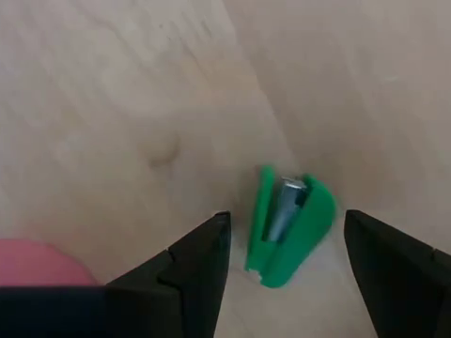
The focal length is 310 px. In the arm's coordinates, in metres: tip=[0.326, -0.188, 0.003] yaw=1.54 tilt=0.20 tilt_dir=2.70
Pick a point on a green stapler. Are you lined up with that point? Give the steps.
Green stapler: at (285, 225)
Where the gripper would land: (287, 222)
Error right in the image ≈ -0.002 m
Error up in the image ≈ 0.002 m
Image right, in the arm's axes = (cos(yaw), sin(yaw)) = (cos(1.54), sin(1.54)) = (0.031, 1.000)
Image up, in the arm's axes = (-sin(yaw), cos(yaw)) = (-1.000, 0.031)
Move = error right * image right + error up * image up = -0.002 * (0.031, 1.000) + 0.002 * (-1.000, 0.031) = (-0.002, -0.002) m
Goal = tip + move = (0.326, -0.188) + (-0.002, -0.002) = (0.324, -0.190) m
Length of the move = sqrt((-0.002)^2 + (-0.002)^2) = 0.003 m
Lined up (within 0.02 m)? 0.003 < 0.02, so yes
